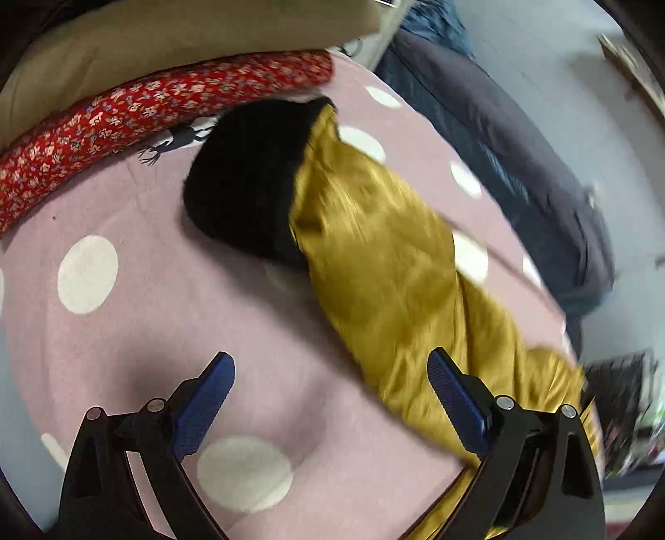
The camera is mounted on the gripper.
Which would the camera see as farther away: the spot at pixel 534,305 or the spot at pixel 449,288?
The spot at pixel 534,305.
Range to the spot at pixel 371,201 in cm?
Approximately 18.0 cm.
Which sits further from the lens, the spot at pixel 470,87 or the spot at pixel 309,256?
The spot at pixel 470,87.
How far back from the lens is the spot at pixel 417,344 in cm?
Approximately 20.9 cm.
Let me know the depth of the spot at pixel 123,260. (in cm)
Approximately 17.9 cm.
